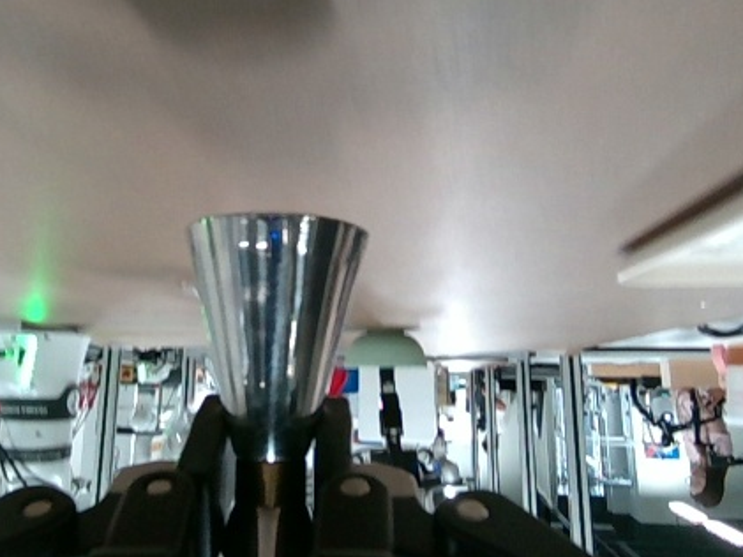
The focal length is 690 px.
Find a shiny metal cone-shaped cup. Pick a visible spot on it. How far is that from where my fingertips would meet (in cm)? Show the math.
Where the fingertips would meet: at (273, 461), depth ≈ 16.4 cm
Shiny metal cone-shaped cup: at (277, 274), depth ≈ 14.0 cm
Forward = object depth - fingertip depth = 14.0 - 16.4 = -2.4 cm
Right of the fingertips ≈ 0.3 cm
Down from the fingertips ≈ -4.8 cm
Total distance = √(forward² + right² + down²) = √((-2.4)² + 0.3² + (-4.8)²) = 5.4 cm
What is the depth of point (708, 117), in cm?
19.2
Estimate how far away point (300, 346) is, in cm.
14.2
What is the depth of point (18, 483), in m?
1.05
